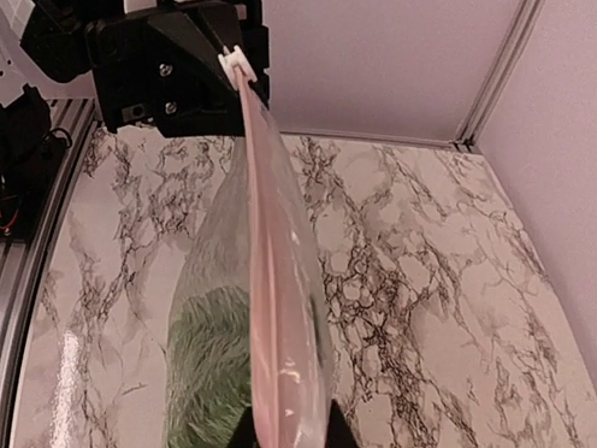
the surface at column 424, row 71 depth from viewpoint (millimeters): 693
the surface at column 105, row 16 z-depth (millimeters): 253
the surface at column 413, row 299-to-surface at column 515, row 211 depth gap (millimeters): 173
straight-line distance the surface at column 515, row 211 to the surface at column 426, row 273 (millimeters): 276
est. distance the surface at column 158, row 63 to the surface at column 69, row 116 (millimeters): 539
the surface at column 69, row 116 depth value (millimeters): 607
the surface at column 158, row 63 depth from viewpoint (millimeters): 184
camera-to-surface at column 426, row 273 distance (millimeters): 532
